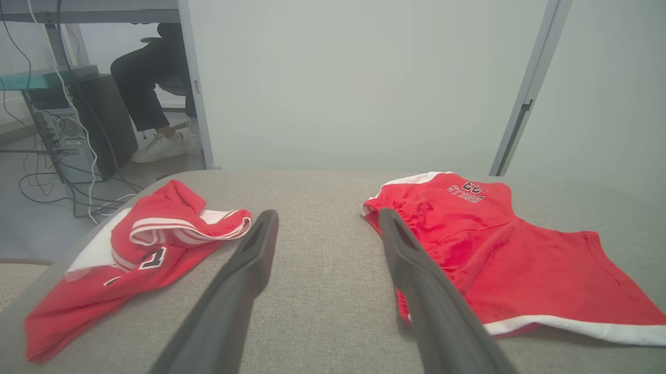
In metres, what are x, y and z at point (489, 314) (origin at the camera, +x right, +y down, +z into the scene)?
(0.147, 0.108, 0.238)

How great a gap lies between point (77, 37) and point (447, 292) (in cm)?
372.7

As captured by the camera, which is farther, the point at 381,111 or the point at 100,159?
the point at 100,159

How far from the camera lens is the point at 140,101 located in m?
1.387

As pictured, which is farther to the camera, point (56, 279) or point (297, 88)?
point (297, 88)

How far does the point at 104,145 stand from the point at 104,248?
130.5cm

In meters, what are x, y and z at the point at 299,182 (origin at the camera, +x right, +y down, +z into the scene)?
(-0.063, -0.032, 0.487)

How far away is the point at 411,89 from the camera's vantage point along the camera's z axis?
763mm

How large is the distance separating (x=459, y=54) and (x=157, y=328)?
2.919ft

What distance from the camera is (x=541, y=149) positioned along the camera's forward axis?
0.860 meters

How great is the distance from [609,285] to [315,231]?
353 millimetres

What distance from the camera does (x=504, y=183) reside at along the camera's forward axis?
1.721 ft

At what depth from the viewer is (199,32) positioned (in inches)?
26.81

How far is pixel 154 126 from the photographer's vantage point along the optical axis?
1.485m

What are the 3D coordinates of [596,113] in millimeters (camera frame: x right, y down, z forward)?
(865, -283, 797)

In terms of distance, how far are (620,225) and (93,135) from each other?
5.852ft

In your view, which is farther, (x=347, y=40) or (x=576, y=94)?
(x=576, y=94)

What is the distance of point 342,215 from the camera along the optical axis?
38.2 centimetres

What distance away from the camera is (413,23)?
0.678 m

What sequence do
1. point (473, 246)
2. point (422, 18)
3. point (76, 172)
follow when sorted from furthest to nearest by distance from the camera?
point (76, 172) → point (422, 18) → point (473, 246)

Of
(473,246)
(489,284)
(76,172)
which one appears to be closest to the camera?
(489,284)

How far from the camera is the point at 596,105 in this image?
784 millimetres

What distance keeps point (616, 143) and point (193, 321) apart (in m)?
1.315
